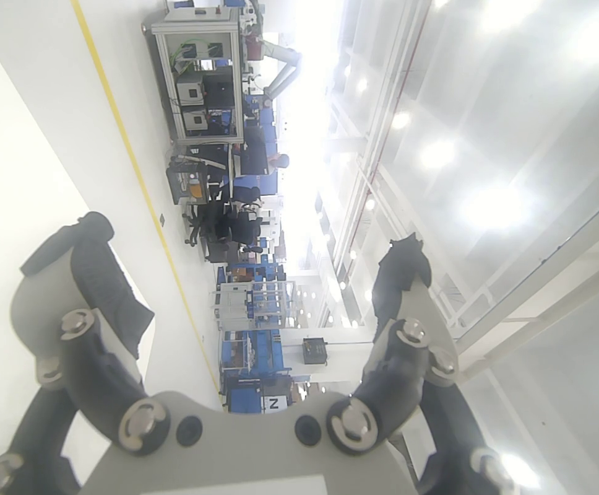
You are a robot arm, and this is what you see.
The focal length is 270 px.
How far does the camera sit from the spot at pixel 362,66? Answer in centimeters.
595.3cm

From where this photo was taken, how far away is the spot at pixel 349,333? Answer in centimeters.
680.3cm

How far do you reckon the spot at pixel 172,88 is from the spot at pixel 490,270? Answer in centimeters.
508.4cm

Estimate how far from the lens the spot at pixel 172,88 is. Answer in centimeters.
270.5cm

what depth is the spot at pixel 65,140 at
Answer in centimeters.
129.7cm

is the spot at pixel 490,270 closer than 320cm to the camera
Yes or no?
no

